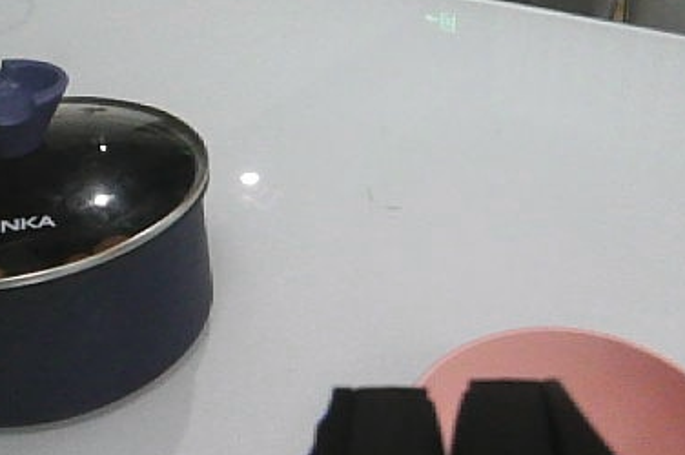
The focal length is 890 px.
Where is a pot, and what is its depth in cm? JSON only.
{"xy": [28, 250], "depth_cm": 37.1}
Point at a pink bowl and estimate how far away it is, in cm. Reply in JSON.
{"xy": [669, 428], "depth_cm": 37.0}
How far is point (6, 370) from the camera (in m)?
0.383
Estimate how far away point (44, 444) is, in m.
0.403
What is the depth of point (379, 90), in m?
0.730
